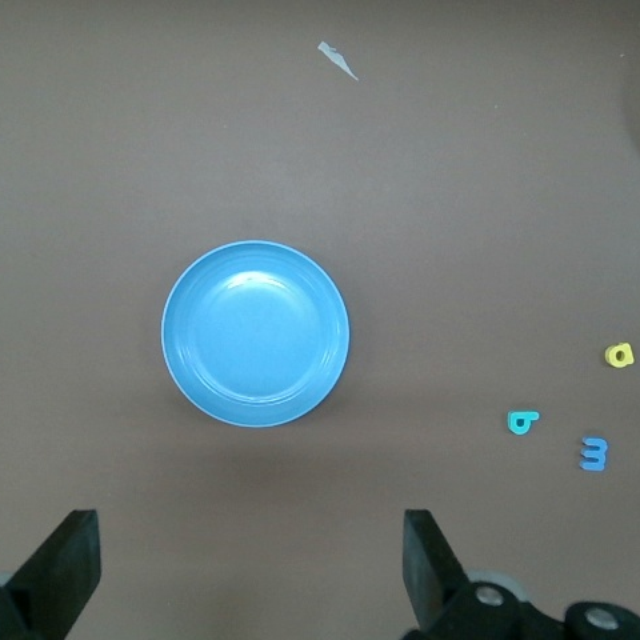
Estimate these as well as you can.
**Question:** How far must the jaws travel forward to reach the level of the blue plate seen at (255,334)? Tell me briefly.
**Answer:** Still 400 millimeters.

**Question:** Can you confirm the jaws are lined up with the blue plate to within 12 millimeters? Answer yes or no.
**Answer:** no

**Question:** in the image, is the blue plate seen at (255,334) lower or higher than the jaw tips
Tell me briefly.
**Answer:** In the image, the blue plate seen at (255,334) appears higher than the jaw tips.

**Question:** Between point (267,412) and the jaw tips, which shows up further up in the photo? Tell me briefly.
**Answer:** In the photo, point (267,412) appears further up.

